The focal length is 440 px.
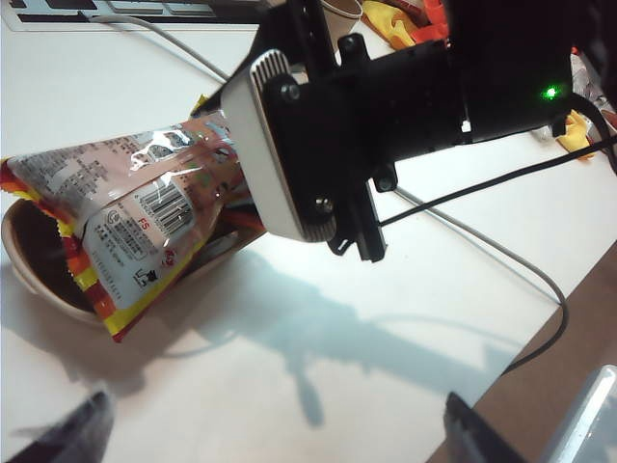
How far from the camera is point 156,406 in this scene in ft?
0.947

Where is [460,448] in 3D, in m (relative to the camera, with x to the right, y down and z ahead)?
(0.028, 0.042, 0.086)

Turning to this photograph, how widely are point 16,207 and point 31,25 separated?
291 mm

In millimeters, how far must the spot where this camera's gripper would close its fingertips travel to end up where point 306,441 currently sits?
246

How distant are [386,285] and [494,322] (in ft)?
0.429

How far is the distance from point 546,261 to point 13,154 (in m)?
0.601

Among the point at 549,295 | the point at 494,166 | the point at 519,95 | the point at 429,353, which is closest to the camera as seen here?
the point at 519,95

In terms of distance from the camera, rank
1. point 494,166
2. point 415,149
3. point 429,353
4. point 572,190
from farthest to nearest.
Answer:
1. point 572,190
2. point 494,166
3. point 429,353
4. point 415,149

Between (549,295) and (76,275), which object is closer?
(76,275)

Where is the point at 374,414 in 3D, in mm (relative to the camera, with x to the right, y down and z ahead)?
(46, 144, 349)

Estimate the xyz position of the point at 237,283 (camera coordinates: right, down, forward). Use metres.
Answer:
(-0.067, 0.043, 0.370)

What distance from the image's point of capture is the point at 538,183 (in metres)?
0.709

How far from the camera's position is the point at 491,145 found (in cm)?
72.7

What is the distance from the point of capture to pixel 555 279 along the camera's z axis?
22.17 inches

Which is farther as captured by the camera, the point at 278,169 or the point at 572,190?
the point at 572,190

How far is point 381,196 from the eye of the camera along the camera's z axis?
0.523 metres

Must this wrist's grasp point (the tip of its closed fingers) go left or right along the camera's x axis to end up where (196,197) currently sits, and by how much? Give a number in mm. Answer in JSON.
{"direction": "left", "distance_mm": 65}

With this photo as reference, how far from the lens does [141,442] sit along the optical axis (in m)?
0.273

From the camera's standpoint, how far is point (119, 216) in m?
0.251

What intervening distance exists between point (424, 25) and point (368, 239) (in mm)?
722

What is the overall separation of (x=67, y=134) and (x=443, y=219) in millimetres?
417

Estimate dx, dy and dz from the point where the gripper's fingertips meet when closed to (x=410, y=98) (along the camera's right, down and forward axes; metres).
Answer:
(0.055, -0.103, 0.119)

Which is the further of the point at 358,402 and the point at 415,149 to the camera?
the point at 358,402

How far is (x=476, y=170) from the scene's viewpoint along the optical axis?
0.655 meters

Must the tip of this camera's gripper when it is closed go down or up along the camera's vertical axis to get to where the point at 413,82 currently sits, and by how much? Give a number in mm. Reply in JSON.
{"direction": "up", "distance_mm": 110}

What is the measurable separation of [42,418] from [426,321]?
1.052 ft

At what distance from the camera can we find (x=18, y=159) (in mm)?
268
